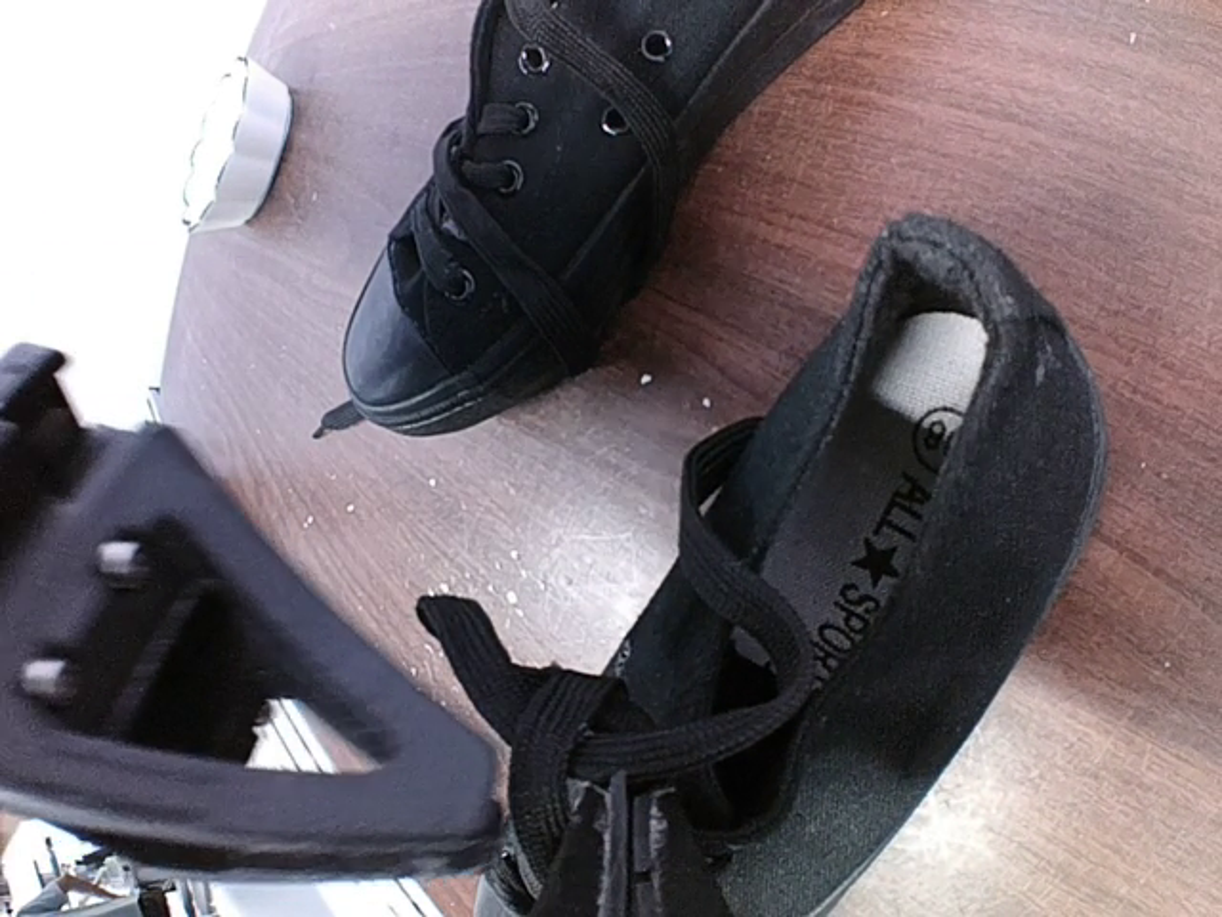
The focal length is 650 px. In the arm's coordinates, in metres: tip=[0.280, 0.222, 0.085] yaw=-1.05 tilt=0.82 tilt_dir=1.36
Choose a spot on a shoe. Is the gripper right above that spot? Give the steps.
Shoe: at (510, 262)
Going straight down, the gripper lands at: (630, 801)
Gap right in the image ≈ -0.058 m
Gap up in the image ≈ 0.110 m
Image right, in the arm's axes = (cos(yaw), sin(yaw)) = (cos(-1.05), sin(-1.05)) = (0.498, -0.867)
Image up, in the arm's axes = (-sin(yaw), cos(yaw)) = (0.867, 0.498)
Move = gap right · image right + gap up · image up = -0.058 · (0.498, -0.867) + 0.110 · (0.867, 0.498) = (0.066, 0.105) m
New position = tip + move = (0.280, 0.222) + (0.066, 0.105) = (0.346, 0.327) m
Length of the move = √(0.066² + 0.105²) = 0.124 m
Lined up (within 0.02 m)? 0.124 ≥ 0.02, so no
